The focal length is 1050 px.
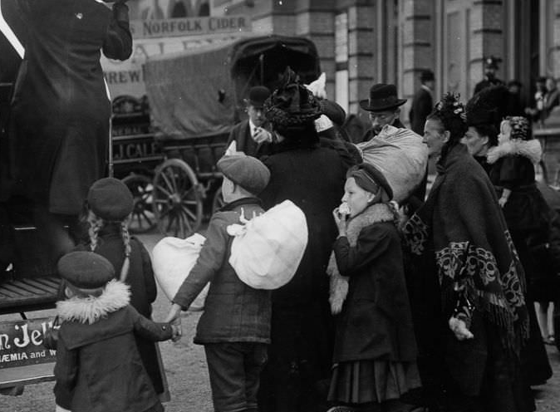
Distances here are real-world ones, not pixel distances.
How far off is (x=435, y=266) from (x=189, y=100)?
38.3 feet

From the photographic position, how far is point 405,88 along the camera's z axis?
2181cm

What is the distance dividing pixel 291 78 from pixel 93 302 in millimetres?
1925

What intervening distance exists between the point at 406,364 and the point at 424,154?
1221 mm

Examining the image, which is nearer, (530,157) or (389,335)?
(389,335)

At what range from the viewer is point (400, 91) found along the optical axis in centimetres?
2206

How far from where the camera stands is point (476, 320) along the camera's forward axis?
18.8ft

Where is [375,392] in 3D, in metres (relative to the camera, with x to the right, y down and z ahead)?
(0.46, 0.90, 5.04)

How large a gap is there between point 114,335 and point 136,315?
147mm

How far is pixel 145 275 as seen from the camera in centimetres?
473

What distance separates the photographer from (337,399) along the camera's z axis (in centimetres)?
508

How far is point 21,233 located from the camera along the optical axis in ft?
21.2

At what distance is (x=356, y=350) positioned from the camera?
5.06m

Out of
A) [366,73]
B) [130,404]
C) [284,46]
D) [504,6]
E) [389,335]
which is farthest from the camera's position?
[366,73]

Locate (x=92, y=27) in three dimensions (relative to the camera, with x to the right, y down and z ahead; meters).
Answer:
(-1.07, -1.02, 5.98)

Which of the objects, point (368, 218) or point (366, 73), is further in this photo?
point (366, 73)

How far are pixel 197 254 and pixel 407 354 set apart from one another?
1170 mm

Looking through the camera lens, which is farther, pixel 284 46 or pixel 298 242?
pixel 284 46

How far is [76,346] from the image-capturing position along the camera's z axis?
4.17 metres

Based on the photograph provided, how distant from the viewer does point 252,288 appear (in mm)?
4821

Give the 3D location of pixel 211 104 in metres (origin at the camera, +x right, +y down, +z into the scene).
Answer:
(-1.10, -1.64, 16.82)

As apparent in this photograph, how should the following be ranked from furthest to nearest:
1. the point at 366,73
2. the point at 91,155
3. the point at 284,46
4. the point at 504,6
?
the point at 366,73
the point at 504,6
the point at 284,46
the point at 91,155

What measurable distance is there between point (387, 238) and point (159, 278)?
1138 millimetres
